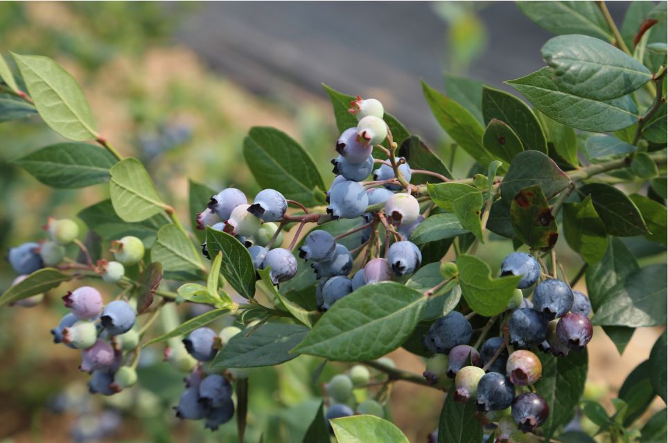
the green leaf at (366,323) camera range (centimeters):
32
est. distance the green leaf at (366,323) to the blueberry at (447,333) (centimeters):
4
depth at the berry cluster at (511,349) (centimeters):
35
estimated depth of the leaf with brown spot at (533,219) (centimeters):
35
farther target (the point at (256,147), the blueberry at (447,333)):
point at (256,147)
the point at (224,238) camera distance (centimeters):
34
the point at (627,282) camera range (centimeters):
41
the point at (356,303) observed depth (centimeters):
32
